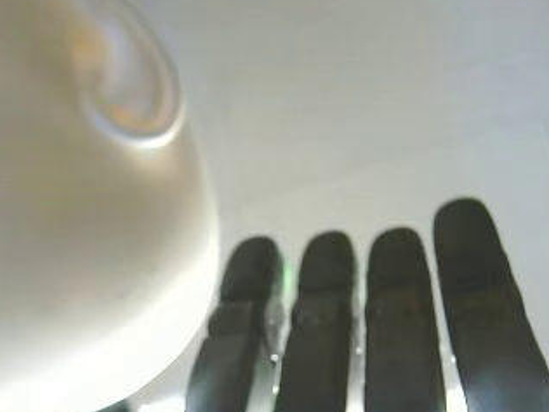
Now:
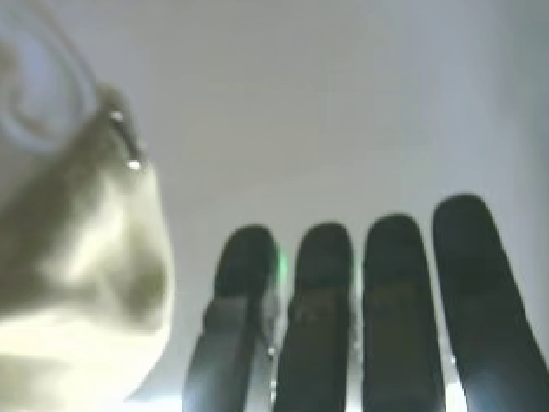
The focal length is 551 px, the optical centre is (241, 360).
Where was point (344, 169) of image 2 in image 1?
[410, 161]
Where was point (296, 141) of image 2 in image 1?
[359, 133]
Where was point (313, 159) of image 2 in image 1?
[377, 150]
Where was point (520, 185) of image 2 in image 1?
out of view
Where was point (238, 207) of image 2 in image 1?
[297, 202]
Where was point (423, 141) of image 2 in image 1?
[495, 131]
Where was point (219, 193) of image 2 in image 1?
[278, 187]
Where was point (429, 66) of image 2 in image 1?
[504, 51]
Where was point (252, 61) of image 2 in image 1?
[315, 50]
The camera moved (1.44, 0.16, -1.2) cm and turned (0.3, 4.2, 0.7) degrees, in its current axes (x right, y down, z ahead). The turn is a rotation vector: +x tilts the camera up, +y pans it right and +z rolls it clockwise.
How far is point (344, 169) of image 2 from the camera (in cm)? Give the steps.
Match in image 1: (410, 161)
Lens distortion: small
Corrected for the turn = (410, 161) rotated by (-0.3, -4.2, -0.7) degrees = (364, 166)
Parallax in x = 364 - 344 = 20 px
Pixels from centre = 364 - 241 = 123 px
Depth = (focal length × move right - pixels from centre × move ahead) / parallax = (551 × 1.44 - 123 × (-1.2)) / 20 = (793.44 - (-147.6)) / 20 = 941.04 / 20 = 47.1 cm
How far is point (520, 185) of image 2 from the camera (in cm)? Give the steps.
Match in image 1: out of view, so can't triangulate
Depth ≈ 44.0 cm
